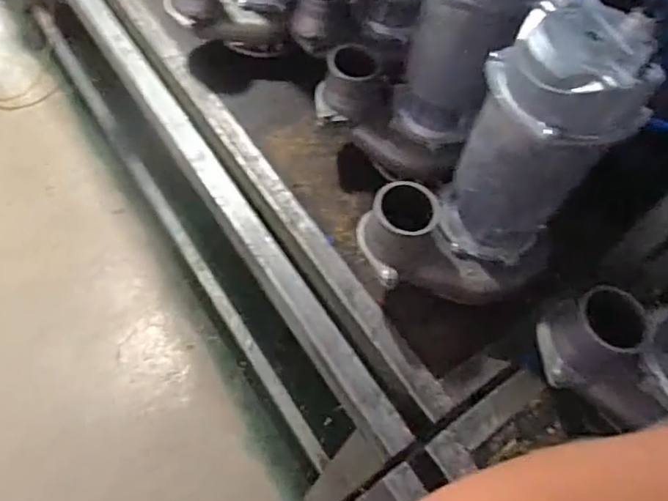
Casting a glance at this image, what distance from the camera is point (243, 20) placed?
0.885 meters

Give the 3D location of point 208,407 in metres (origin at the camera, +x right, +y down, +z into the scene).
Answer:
(-0.319, 0.393, 1.475)

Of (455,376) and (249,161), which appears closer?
(455,376)

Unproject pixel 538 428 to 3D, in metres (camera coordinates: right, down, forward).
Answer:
(0.243, 0.210, 0.721)

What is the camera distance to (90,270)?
5.194 ft

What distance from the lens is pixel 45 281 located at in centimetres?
159.1

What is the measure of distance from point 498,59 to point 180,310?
1214 millimetres

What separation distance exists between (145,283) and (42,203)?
1.434 feet

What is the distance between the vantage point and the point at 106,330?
150.6 centimetres

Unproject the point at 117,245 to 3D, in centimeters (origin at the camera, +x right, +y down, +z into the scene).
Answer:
(-62.0, -1.8, 161.5)

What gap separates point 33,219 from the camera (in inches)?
65.52

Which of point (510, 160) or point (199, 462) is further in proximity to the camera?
point (199, 462)

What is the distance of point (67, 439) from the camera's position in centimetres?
141.5

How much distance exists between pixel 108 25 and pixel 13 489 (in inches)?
43.85

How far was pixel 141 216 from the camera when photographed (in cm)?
165.4

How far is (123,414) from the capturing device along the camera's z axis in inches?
57.33

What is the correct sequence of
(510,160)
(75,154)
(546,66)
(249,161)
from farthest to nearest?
1. (75,154)
2. (249,161)
3. (510,160)
4. (546,66)

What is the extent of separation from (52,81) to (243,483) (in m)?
1.408

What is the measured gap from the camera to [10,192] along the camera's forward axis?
1.702 metres

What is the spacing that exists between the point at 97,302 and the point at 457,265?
3.775ft

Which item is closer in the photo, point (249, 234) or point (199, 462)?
point (249, 234)

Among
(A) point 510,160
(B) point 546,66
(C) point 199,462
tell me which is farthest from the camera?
(C) point 199,462

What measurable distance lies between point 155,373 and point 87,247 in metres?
0.421
